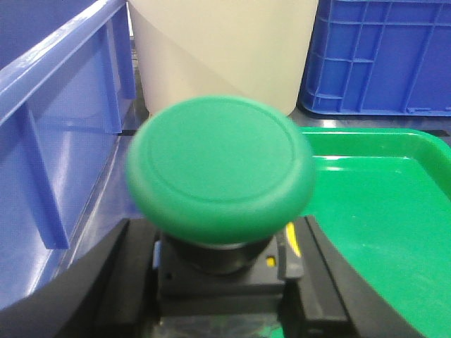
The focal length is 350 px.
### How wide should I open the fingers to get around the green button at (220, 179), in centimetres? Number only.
4.0

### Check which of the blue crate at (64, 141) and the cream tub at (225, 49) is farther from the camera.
cream tub

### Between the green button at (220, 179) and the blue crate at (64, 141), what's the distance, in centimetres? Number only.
26.8

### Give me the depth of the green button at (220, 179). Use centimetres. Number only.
7.0

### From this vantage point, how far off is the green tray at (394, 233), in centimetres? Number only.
33.0

